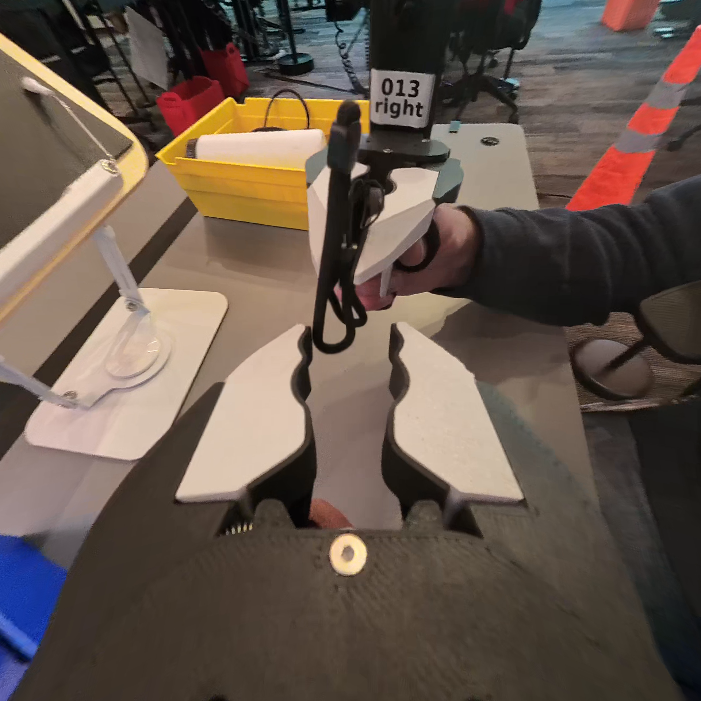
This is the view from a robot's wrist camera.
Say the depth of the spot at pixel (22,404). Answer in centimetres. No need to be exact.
Around 34 cm.
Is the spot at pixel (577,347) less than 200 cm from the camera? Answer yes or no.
yes
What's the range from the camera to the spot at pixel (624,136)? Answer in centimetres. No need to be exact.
Its depth is about 100 cm.
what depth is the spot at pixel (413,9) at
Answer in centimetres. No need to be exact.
Looks like 15 cm.
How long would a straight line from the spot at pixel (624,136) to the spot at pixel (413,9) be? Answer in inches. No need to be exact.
Just about 53 in.
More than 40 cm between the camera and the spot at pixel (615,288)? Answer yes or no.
no
